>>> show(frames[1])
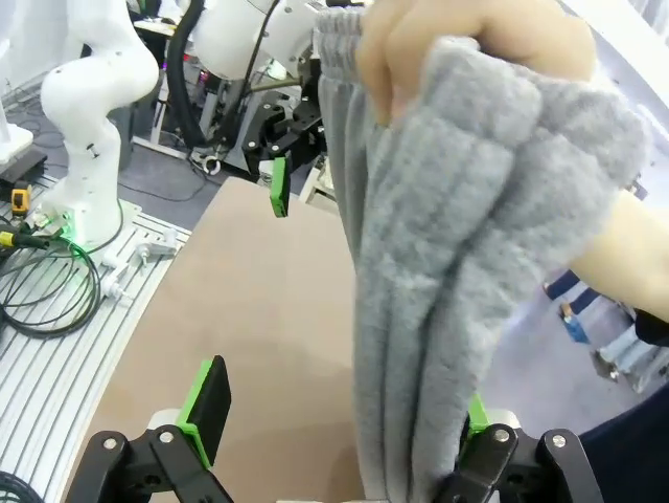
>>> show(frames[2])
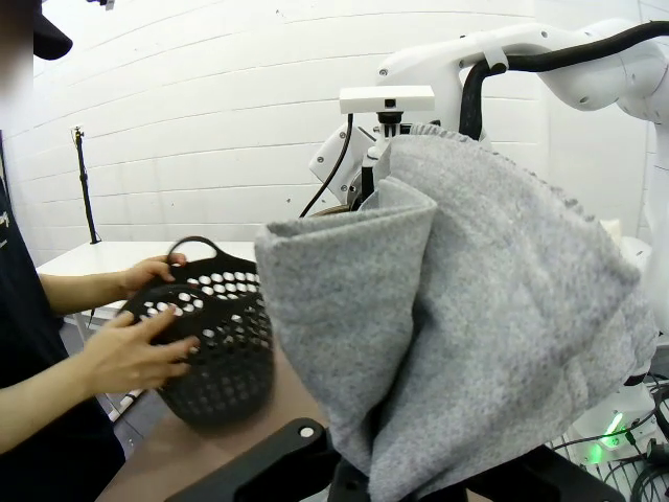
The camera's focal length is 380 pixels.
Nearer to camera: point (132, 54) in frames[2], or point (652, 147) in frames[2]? point (652, 147) in frames[2]
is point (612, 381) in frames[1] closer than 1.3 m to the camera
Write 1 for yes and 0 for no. 0
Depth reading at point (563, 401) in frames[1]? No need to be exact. 2.2 m
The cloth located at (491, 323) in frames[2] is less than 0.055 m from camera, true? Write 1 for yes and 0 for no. 0
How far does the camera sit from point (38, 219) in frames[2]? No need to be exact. 2.2 m
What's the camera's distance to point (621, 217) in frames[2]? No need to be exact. 1.5 m
